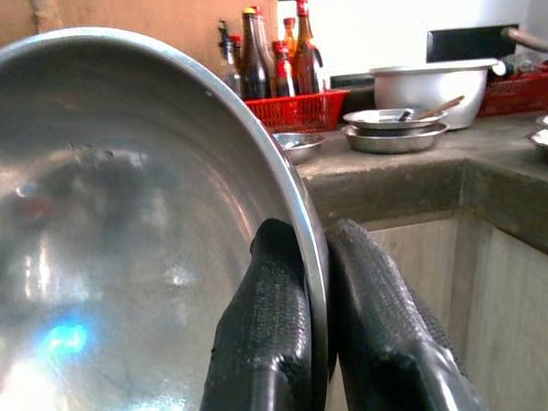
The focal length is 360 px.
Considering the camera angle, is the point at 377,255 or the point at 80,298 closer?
the point at 377,255

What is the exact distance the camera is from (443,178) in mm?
497

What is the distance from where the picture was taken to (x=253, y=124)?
0.078 meters

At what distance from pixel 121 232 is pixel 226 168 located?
49 mm

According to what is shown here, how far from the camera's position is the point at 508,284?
492 mm

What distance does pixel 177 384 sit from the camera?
0.121 m

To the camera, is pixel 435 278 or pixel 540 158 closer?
pixel 540 158

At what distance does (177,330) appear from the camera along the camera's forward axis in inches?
4.87

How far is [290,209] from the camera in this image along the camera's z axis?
72mm

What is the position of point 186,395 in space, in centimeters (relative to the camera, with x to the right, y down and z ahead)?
(-2.9, 6.2, 11.9)

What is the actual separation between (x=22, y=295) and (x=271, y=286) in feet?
0.373

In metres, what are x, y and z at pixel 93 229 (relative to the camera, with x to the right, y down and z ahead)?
(-0.067, 0.009, 0.134)

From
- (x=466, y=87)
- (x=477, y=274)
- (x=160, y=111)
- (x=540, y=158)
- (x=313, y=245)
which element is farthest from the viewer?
(x=466, y=87)

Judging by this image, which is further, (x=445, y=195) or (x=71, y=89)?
(x=445, y=195)

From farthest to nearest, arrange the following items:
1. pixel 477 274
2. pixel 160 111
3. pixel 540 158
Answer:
pixel 477 274 > pixel 540 158 > pixel 160 111

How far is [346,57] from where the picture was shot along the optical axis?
1.000 m

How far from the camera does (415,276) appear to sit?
0.547 meters

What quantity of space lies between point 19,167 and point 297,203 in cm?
11.6

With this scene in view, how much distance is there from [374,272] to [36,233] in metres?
0.126

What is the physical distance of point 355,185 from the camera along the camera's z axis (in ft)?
1.577

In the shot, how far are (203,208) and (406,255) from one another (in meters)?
0.471

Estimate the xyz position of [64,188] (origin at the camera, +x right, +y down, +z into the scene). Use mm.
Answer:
(-78, -6, 136)

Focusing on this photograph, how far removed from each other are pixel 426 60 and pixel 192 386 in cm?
112.5
